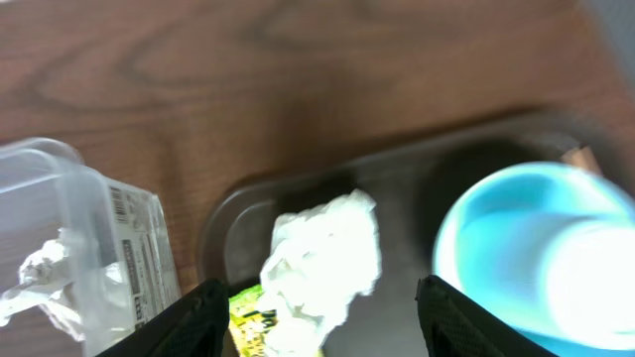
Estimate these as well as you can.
Q: please estimate depth for the dark tray @ 415,177
Write numbers in words.
A: nine inches
Q: Sideways distance, fingertips to the dark tray @ 415,177? Write numbers in words.
A: right by three inches
